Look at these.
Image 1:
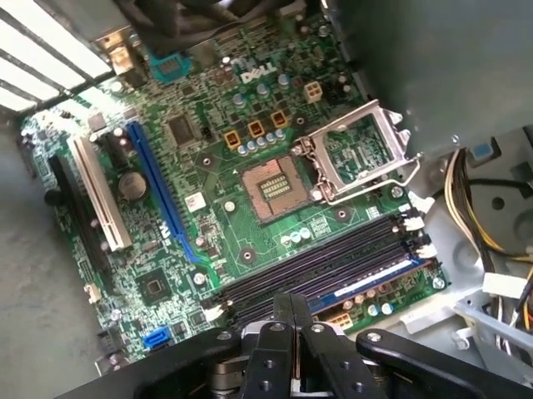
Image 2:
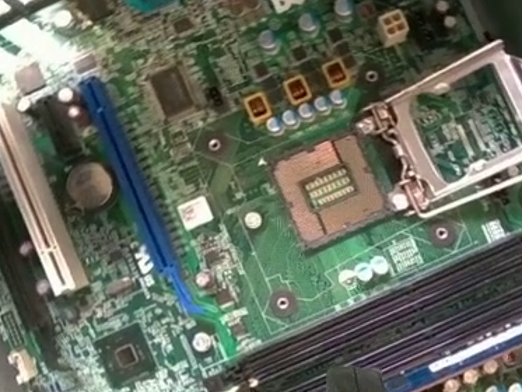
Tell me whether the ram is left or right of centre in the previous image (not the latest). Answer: right
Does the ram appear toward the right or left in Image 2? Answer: right
